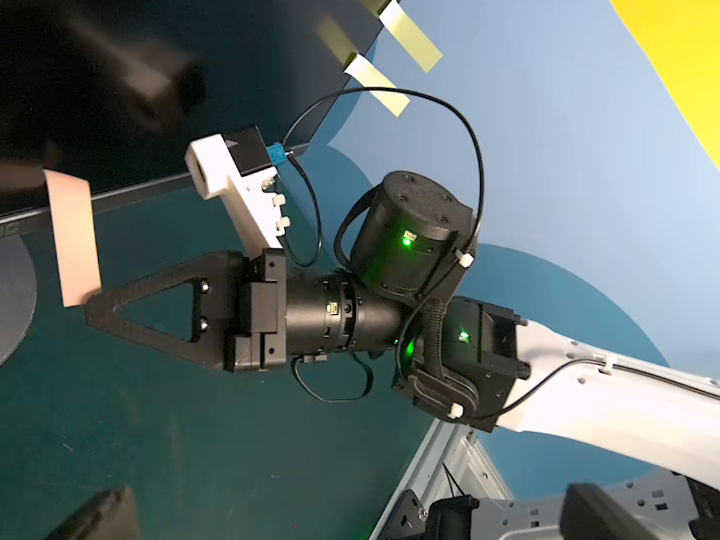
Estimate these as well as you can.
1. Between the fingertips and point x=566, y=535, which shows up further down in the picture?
In the picture, point x=566, y=535 appears further down.
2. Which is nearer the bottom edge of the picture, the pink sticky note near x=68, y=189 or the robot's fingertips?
The robot's fingertips are closer to the bottom edge than the pink sticky note near x=68, y=189.
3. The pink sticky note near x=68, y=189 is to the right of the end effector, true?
No.
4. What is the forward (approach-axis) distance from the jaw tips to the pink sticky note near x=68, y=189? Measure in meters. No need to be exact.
Roughly 0.16 meters ahead of the tips.
